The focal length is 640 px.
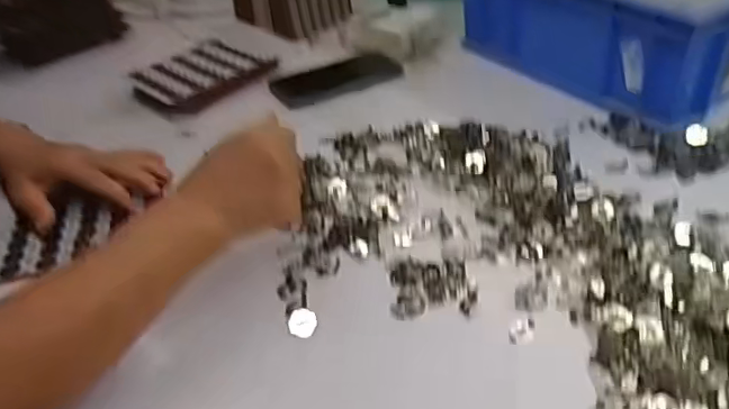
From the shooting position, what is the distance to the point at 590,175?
0.61 m

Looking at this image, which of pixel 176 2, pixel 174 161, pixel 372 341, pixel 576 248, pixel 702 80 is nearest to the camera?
pixel 372 341

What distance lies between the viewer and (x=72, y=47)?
0.90 metres

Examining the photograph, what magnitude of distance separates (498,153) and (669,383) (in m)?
0.28

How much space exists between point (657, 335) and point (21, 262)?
52.2cm

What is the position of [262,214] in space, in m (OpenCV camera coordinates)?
(-0.074, 0.007, 0.467)

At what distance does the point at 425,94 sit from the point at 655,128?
0.25m

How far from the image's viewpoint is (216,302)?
50.3 centimetres

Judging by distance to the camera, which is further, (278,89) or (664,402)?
(278,89)

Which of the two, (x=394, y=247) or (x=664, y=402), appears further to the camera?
(x=394, y=247)

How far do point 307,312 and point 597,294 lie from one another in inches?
8.69

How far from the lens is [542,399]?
417mm

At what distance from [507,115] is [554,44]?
0.11 m

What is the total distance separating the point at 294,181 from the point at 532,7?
0.41 meters

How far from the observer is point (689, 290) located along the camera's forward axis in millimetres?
464

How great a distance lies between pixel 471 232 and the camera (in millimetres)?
558

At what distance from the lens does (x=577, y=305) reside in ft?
1.57

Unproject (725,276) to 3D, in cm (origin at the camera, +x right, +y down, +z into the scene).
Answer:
(27.1, 5.5, 48.2)

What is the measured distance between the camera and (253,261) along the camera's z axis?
53.6 centimetres

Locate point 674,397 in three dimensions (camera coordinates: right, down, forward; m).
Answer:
(0.198, 0.123, 0.409)

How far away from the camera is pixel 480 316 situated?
479 millimetres

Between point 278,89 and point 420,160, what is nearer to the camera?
point 420,160

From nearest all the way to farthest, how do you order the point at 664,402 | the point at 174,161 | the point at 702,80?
1. the point at 664,402
2. the point at 702,80
3. the point at 174,161
